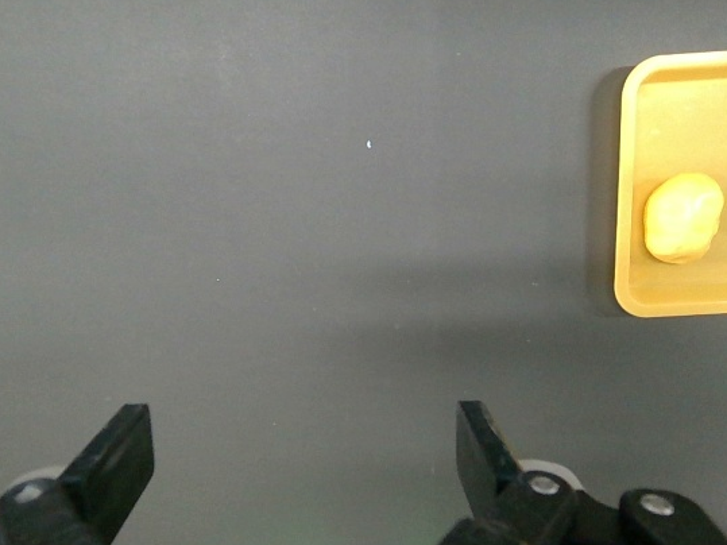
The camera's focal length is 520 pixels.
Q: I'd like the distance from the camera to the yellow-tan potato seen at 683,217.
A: 50.0 centimeters
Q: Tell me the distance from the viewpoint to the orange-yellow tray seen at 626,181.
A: 51.9 centimeters
